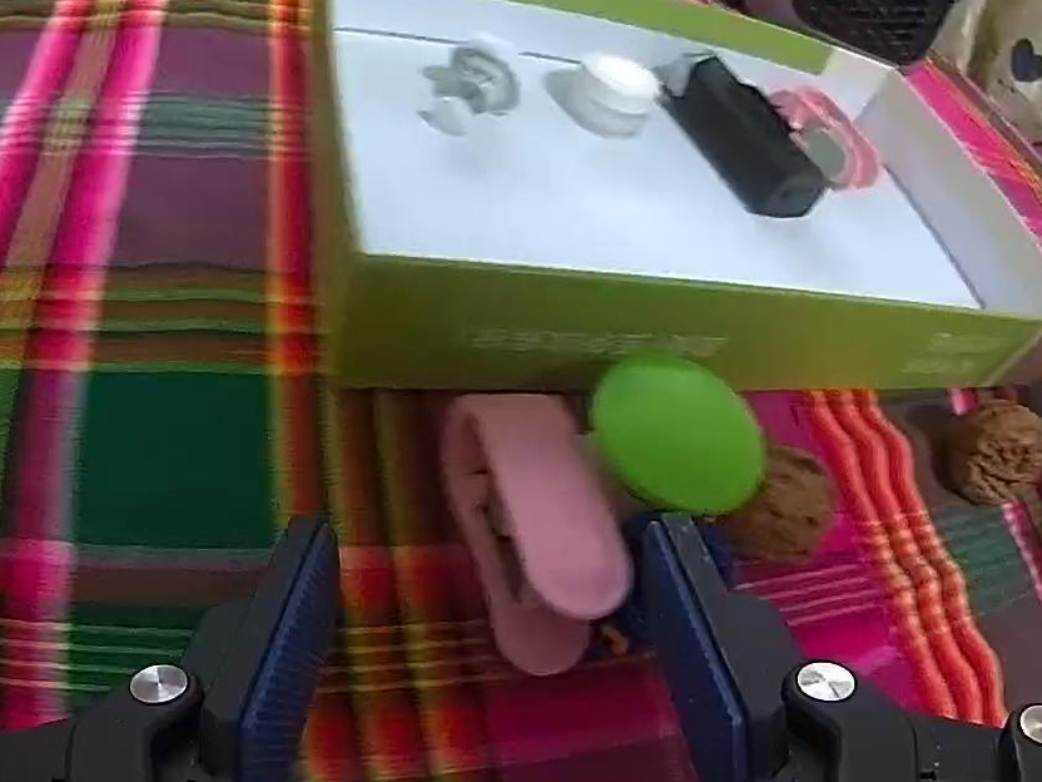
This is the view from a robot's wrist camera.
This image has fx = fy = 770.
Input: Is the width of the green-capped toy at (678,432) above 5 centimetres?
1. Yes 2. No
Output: 2
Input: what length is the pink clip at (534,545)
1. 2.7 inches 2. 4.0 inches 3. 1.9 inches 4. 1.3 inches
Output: 3
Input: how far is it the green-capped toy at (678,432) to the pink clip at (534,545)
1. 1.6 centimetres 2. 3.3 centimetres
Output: 2
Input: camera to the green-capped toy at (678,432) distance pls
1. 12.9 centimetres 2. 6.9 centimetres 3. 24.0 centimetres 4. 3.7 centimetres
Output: 1
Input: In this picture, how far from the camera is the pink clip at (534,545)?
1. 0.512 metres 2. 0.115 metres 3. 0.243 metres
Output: 2
